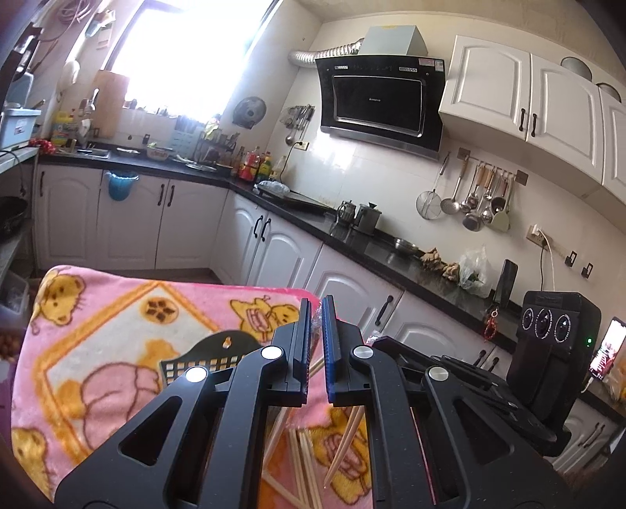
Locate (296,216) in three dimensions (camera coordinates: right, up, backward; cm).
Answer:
(-7.1, 15.1, -108.4)

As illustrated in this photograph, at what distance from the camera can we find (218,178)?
4.567ft

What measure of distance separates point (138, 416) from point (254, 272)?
129.6cm

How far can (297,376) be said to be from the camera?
0.072 m

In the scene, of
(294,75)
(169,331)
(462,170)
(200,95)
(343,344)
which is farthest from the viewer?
(294,75)

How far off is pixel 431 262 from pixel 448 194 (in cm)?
42.2

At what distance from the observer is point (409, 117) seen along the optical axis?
1.133 metres

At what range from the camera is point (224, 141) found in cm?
172.2

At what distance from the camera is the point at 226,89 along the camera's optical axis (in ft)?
5.360

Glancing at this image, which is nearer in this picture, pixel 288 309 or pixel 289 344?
pixel 289 344

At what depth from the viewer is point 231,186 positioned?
144.0cm

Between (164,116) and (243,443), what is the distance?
78.31 inches

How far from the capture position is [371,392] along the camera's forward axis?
0.216 feet

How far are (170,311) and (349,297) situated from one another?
65.8 centimetres

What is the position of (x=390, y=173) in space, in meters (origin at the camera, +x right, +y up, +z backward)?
(0.482, 0.471, -1.384)

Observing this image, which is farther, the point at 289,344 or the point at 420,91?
the point at 420,91

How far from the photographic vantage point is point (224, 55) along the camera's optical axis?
1.448 metres
